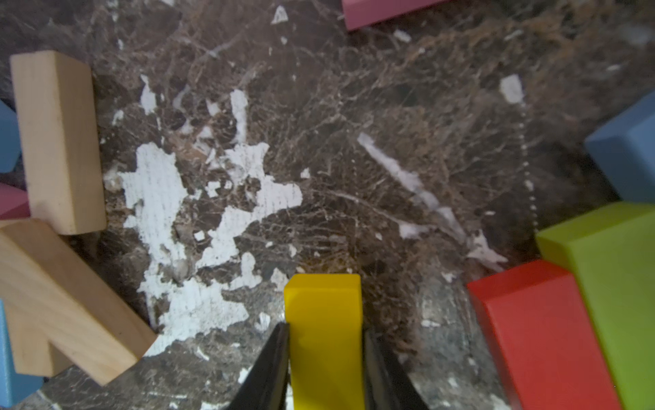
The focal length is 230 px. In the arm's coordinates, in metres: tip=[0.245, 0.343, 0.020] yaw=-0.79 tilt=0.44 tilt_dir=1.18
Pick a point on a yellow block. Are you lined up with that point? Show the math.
Yellow block: at (324, 301)
Going straight down, the gripper lands at: (326, 336)
Error right in the picture ≈ 0.002 m
Error up in the picture ≈ 0.019 m
Picture right, in the arm's axes = (cos(yaw), sin(yaw)) = (cos(-0.79), sin(-0.79)) = (0.704, -0.710)
Picture up, in the arm's axes = (-sin(yaw), cos(yaw)) = (0.710, 0.704)
Move = error right × picture right + error up × picture up = 0.002 × (0.704, -0.710) + 0.019 × (0.710, 0.704) = (0.015, 0.012) m
Target = tip + move = (0.245, 0.343) + (0.015, 0.012) = (0.260, 0.355) m
Distance to move = √(0.015² + 0.012²) = 0.019 m
Lined up (within 0.02 m)? 0.019 < 0.02, so yes
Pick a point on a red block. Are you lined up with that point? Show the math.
Red block: at (531, 337)
Going straight down, the gripper lands at: (326, 336)
Error right in the picture ≈ 0.073 m
Error up in the picture ≈ 0.010 m
Picture right, in the arm's axes = (cos(yaw), sin(yaw)) = (cos(-0.79), sin(-0.79)) = (0.704, -0.710)
Picture up, in the arm's axes = (-sin(yaw), cos(yaw)) = (0.710, 0.704)
Move = error right × picture right + error up × picture up = 0.073 × (0.704, -0.710) + 0.010 × (0.710, 0.704) = (0.058, -0.045) m
Target = tip + move = (0.245, 0.343) + (0.058, -0.045) = (0.303, 0.298) m
Distance to move = √(0.058² + (-0.045)²) = 0.073 m
Lined up (within 0.02 m)? 0.073 ≥ 0.02, so no
